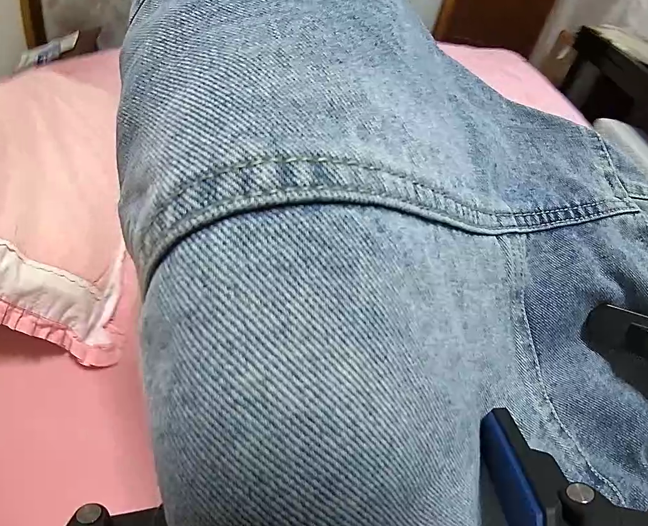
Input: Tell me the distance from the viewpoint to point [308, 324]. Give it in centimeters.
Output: It's about 5.5 cm away.
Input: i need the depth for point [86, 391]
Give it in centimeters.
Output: 39.4 cm or so.
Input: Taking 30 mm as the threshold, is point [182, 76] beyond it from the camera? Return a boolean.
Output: True
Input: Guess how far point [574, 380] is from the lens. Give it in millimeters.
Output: I'd estimate 111 mm.
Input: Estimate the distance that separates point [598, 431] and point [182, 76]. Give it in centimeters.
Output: Approximately 16.7 cm.
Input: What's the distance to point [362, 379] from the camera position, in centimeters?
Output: The camera is 5.4 cm from point [362, 379].
